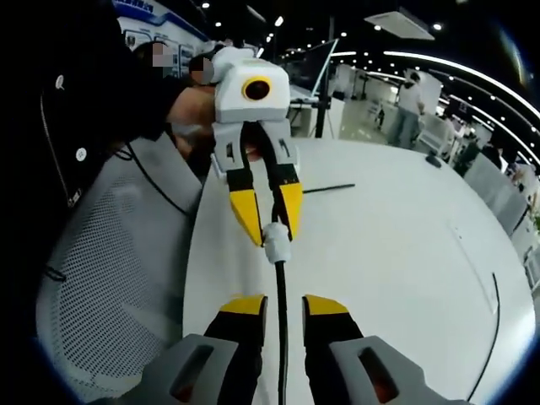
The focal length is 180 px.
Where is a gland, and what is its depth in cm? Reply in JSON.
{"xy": [275, 239], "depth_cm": 13.6}
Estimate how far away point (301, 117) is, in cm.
218.0
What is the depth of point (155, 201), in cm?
22.9
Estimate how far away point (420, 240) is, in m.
0.272
